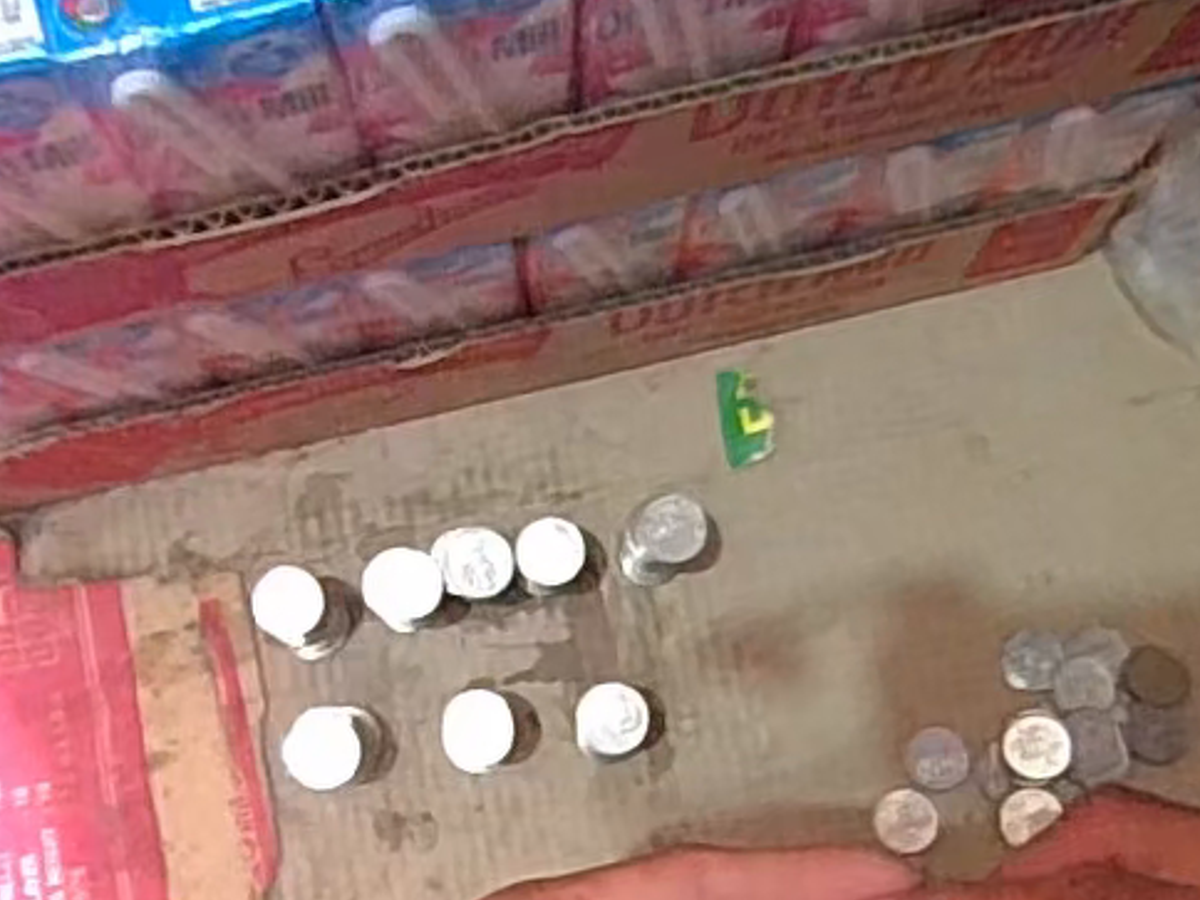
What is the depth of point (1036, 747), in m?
0.480
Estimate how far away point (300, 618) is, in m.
0.464
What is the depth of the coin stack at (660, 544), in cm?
47.5
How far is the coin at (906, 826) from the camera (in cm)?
47.9
